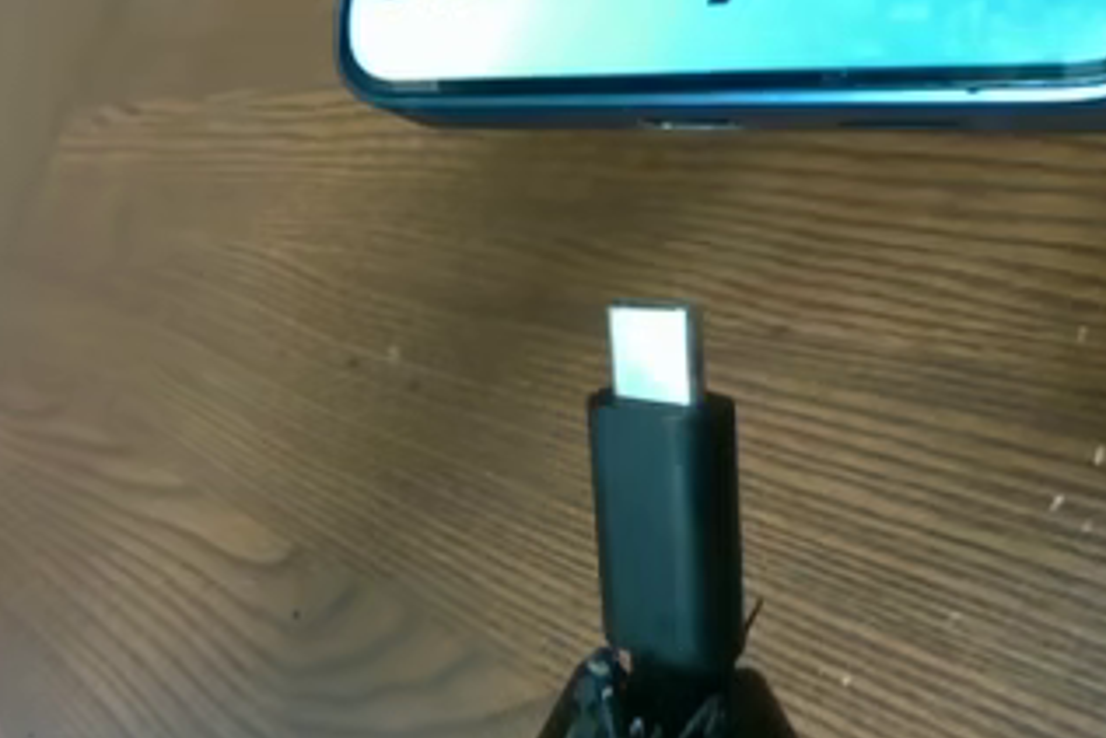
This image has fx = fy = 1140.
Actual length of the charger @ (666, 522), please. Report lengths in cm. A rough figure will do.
3 cm.

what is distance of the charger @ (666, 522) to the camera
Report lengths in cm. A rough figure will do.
9 cm.

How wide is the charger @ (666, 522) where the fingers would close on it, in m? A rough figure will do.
0.01 m.

